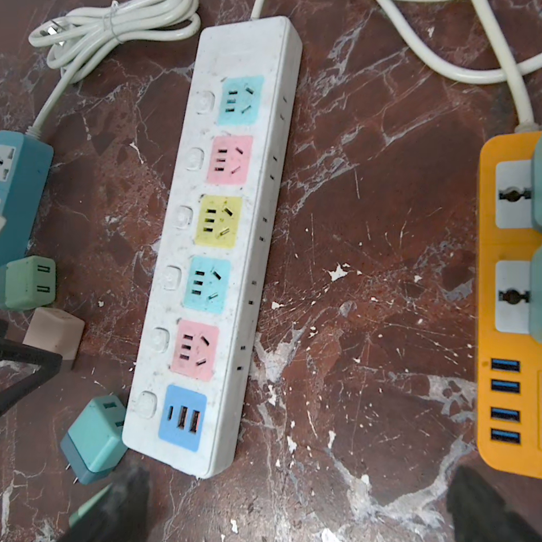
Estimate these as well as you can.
* **the white power strip located at (185, 405) longest visible dimension (cm):** 29.9
* **distance camera to the orange power strip located at (534, 381) (cm):** 18.4
* **distance from camera to the white power strip located at (185, 405) (cm):** 25.8
